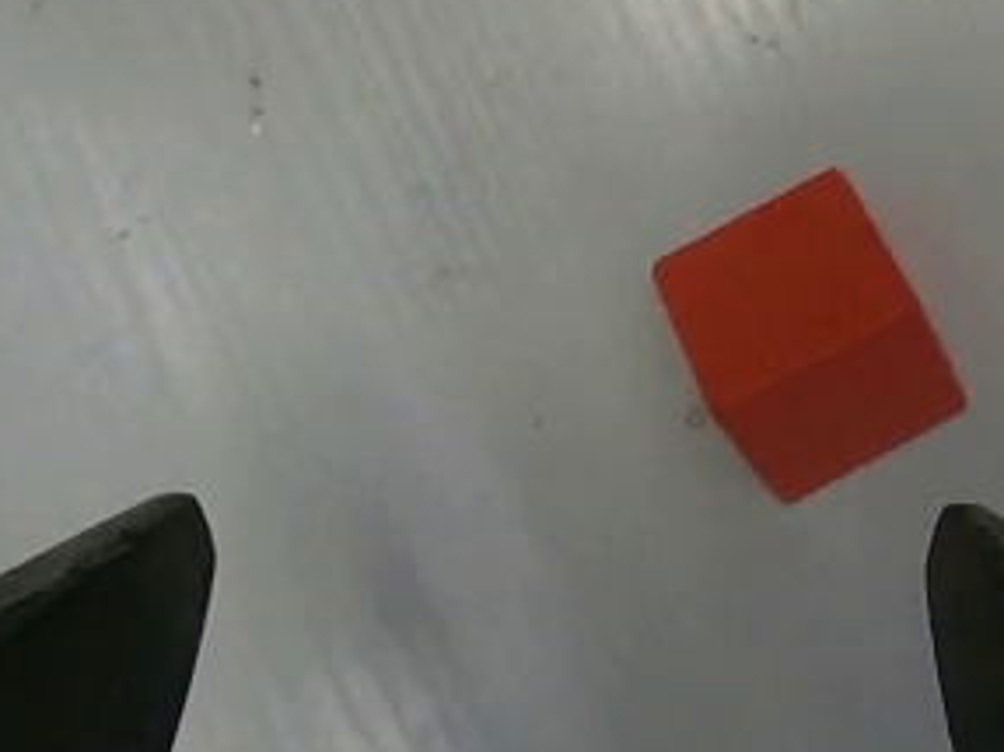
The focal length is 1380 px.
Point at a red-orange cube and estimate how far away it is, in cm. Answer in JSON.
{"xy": [820, 365], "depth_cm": 17.3}
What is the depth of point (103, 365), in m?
0.201
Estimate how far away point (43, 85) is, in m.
0.195
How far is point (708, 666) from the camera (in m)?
0.199
